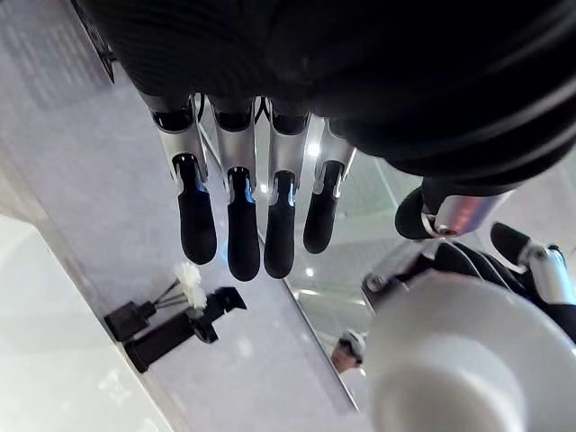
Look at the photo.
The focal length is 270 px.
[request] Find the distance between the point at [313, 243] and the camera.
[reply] 133 mm
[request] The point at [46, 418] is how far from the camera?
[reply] 273 mm
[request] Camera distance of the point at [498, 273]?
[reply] 170 mm
